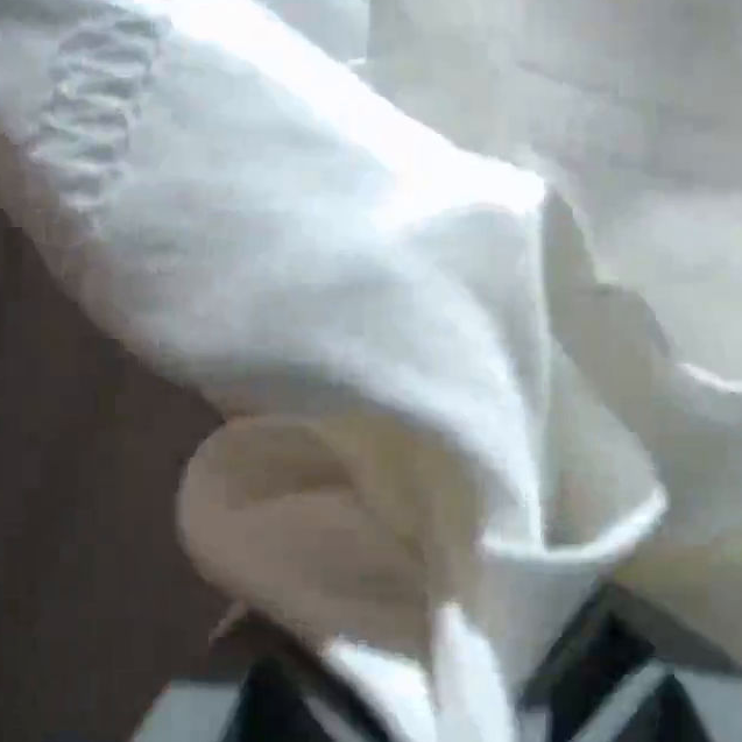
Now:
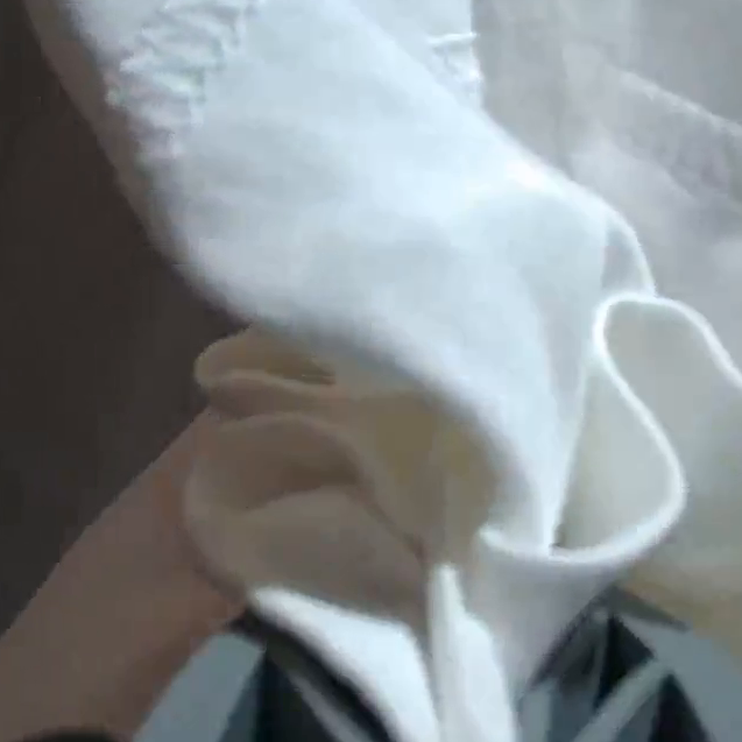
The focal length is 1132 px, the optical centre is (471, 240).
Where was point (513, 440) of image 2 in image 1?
moved
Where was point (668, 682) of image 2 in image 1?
on the gripper
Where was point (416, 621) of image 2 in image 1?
moved
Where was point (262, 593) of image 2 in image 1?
on the gripper
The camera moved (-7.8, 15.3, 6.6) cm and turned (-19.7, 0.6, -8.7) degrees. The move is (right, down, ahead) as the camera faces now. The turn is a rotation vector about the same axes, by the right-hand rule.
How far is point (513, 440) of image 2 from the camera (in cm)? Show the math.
Same point in image 1: it moved, so can't triangulate
Depth: about 9.9 cm
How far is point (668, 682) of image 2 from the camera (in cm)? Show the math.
Same point in image 1: it moves with the camera, so can't triangulate
Depth: about 9.1 cm
